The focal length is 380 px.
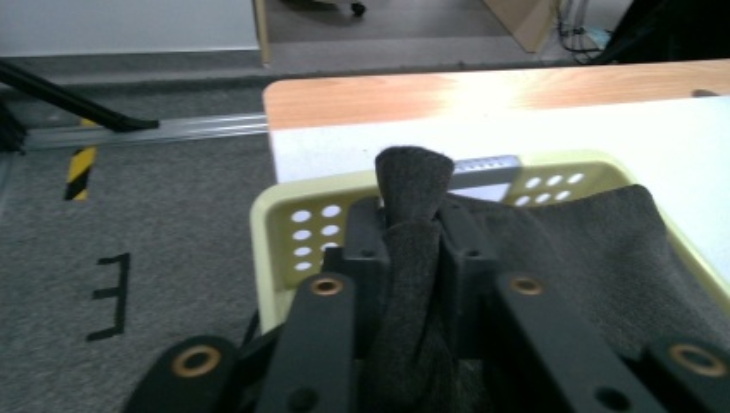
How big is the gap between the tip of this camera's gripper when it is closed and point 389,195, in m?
0.02

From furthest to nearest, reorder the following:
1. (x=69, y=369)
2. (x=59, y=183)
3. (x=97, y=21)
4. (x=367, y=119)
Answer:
(x=97, y=21) > (x=59, y=183) > (x=69, y=369) > (x=367, y=119)

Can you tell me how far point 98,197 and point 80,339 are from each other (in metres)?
0.37

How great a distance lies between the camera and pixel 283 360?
0.176 ft

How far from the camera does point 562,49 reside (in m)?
1.69

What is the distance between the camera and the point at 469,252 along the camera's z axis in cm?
8.1

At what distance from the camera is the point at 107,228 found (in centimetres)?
90.5

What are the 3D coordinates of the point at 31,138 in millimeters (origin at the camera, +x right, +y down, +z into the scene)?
(-923, -189, 1025)

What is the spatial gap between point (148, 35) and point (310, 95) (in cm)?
108.8

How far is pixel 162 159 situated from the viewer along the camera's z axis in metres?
1.05

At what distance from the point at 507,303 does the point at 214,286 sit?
0.88m

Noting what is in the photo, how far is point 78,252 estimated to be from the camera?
2.829 feet

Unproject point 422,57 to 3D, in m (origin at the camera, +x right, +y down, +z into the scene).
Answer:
(0.233, -0.610, 1.523)

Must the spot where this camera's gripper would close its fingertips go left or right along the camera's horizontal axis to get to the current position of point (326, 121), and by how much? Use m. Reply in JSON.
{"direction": "left", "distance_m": 0.047}

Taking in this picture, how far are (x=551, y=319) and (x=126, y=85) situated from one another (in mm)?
1466

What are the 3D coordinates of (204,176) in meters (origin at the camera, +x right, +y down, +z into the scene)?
(-0.447, -0.084, 1.032)

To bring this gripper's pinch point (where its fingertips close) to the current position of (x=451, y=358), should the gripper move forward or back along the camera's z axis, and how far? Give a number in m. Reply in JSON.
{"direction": "back", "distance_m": 0.033}

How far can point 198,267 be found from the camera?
34.40 inches

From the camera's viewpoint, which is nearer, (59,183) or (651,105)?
(651,105)

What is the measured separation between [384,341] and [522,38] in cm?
191.8

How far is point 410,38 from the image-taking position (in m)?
1.59

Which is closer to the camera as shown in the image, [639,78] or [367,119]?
[367,119]

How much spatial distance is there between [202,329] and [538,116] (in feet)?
2.48

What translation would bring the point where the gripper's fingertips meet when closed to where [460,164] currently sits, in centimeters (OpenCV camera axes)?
(4.2, -3.0, 8.8)

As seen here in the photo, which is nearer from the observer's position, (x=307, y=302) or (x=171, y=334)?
(x=307, y=302)

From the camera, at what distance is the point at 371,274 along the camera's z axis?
0.260 feet

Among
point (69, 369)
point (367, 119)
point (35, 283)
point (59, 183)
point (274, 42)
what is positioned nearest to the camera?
point (367, 119)
